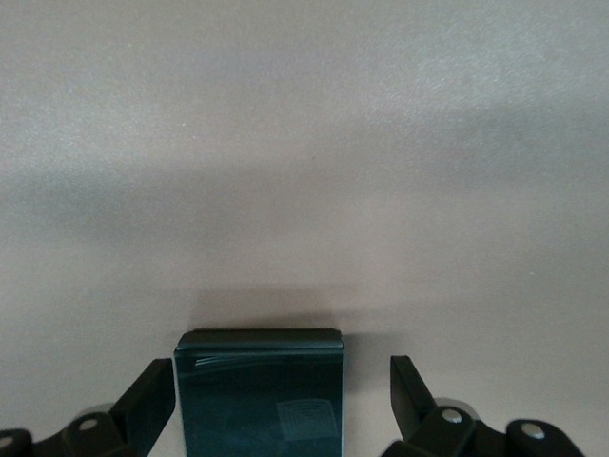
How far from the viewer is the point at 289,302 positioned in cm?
16.2

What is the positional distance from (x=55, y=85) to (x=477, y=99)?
0.163 m

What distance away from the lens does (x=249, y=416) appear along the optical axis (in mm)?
155

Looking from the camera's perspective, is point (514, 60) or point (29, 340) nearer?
point (514, 60)

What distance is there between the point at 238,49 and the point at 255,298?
3.96 inches

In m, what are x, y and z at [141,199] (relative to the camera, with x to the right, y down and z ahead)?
(-0.068, -0.013, 0.151)

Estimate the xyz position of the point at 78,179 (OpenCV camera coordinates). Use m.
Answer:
(-0.093, -0.021, 0.148)

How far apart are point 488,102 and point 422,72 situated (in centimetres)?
2.9

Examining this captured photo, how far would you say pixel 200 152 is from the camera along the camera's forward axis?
0.481 ft

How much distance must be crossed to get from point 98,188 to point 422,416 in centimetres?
14.6

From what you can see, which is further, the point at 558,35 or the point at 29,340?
the point at 29,340

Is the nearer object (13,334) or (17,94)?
(17,94)

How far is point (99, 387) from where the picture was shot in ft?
0.557

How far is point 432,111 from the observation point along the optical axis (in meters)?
0.143

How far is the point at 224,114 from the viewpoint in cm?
14.3

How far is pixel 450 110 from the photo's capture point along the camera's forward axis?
0.143 meters

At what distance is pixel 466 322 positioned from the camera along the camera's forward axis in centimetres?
16.4

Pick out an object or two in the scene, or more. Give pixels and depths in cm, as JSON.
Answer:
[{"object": "black phone", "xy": [259, 394], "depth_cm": 15.2}]
